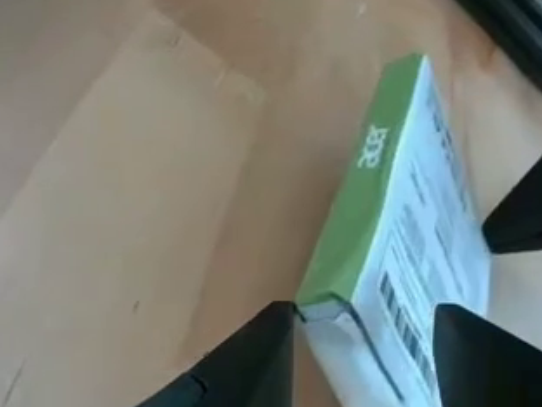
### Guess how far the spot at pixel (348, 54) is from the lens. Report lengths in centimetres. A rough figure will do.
24 centimetres or so.

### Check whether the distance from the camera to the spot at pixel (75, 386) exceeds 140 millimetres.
No

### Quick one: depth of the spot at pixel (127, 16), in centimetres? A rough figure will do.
The spot at pixel (127, 16) sits about 17 centimetres away.

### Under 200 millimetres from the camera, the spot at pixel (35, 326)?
Yes

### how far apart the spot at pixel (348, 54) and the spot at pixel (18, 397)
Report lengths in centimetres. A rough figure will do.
Around 19 centimetres.

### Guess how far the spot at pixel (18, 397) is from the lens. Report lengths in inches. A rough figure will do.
I'd estimate 4 inches.

